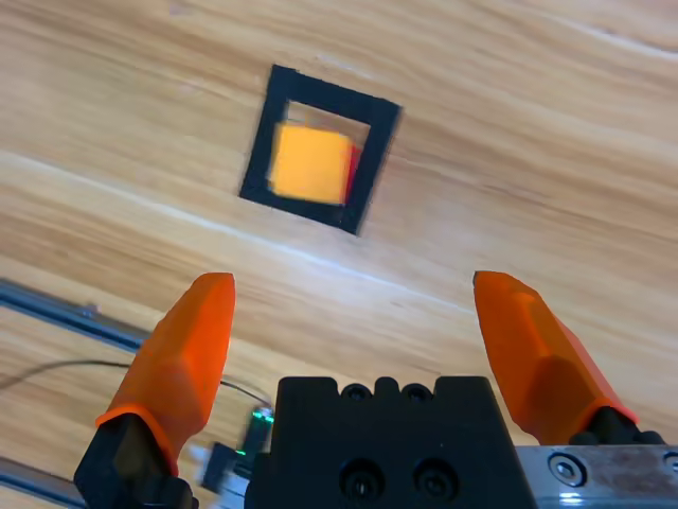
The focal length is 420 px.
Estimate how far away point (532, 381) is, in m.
0.107
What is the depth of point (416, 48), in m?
0.295
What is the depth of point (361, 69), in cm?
30.2
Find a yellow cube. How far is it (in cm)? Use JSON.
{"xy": [311, 158], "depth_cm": 24.1}
